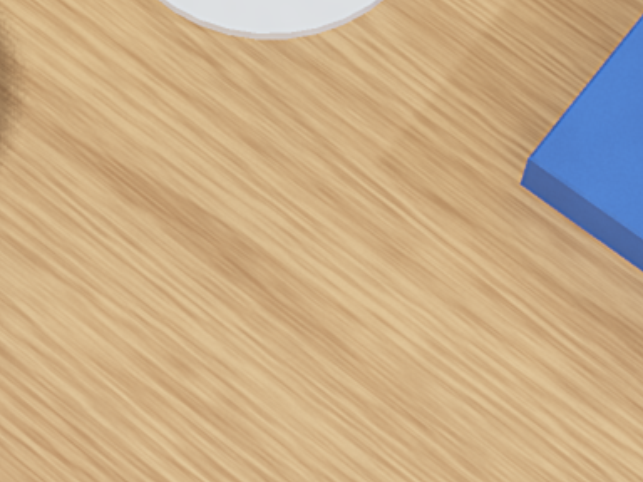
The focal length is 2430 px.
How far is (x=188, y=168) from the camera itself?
0.621 m

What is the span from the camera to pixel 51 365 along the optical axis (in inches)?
23.74

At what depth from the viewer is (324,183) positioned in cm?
62.0

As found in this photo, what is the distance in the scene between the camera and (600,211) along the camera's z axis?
60.0 cm

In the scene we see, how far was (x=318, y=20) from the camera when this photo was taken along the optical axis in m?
0.630
